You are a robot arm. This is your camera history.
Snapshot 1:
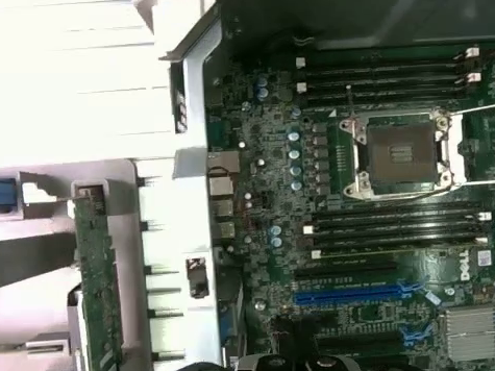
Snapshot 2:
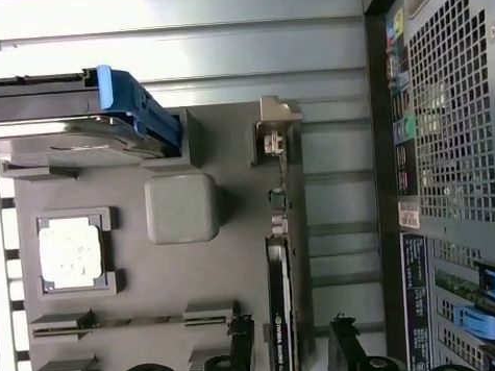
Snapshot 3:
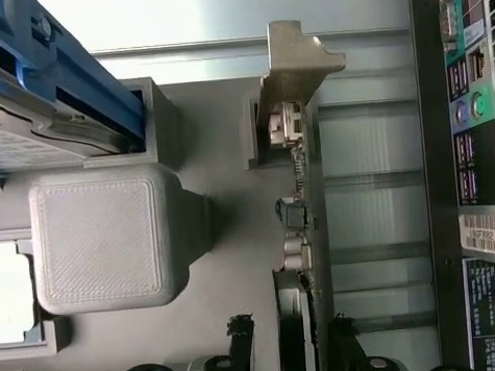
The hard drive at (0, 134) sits 13 cm from the camera.
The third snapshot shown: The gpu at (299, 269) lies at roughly 15 cm from the camera.
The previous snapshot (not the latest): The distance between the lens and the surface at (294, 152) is 31 cm.
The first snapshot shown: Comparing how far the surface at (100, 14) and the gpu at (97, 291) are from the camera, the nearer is the gpu at (97, 291).
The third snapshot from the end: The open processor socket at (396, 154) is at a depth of 34 cm.
